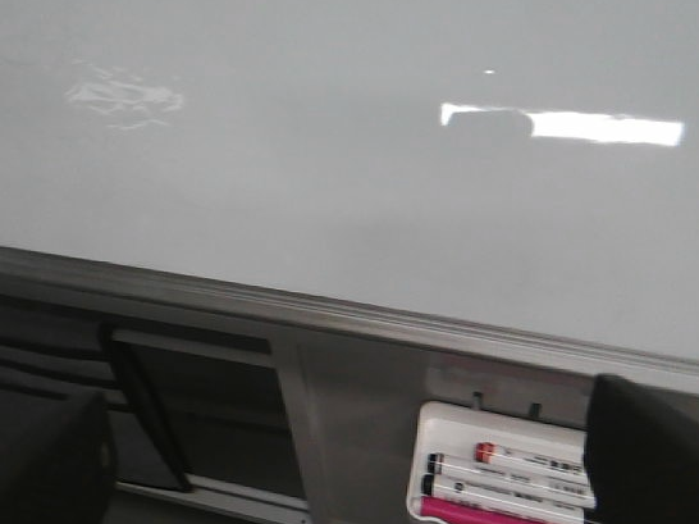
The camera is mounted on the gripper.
**Along the viewing direction, how far away is the spot at x=597, y=212 in cm? Number only.**
31.2

**Which one is more in the foreground, the spot at x=538, y=433 or the spot at x=579, y=302?**
spot at x=579, y=302

**Compared to the spot at x=618, y=411, how much farther from the lens is the spot at x=449, y=112 in cm? Number only.**
21.0

**For the spot at x=433, y=31 and the spot at x=675, y=510, whose distance to the camera is larger?**
spot at x=433, y=31

